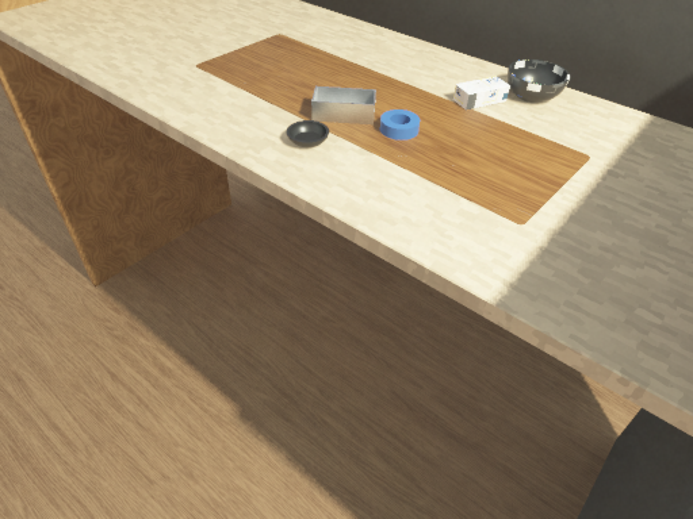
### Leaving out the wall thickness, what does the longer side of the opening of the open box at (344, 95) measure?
9.4 cm.

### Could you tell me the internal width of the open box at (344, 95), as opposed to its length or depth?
4.7 cm.

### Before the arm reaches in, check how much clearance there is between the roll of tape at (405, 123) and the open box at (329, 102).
1.2 cm.

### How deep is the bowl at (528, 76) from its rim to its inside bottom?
4.1 cm.

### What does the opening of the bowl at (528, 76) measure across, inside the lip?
9.6 cm.

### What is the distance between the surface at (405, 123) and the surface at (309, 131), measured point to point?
15.5 cm.

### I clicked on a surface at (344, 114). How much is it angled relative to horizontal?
90 degrees.

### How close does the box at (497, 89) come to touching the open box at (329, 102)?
14.2 cm.

